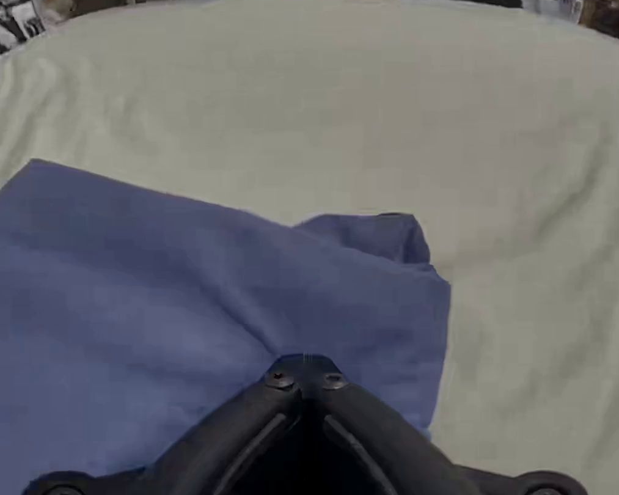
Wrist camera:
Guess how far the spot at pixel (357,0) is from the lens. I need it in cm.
64.0 cm.
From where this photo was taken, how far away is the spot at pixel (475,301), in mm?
143 mm.
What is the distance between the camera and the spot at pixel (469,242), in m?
0.164 m.
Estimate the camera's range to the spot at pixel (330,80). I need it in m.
0.297 m.
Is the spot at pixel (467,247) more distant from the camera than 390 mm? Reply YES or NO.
NO.
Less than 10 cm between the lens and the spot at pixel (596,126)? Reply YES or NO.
NO.
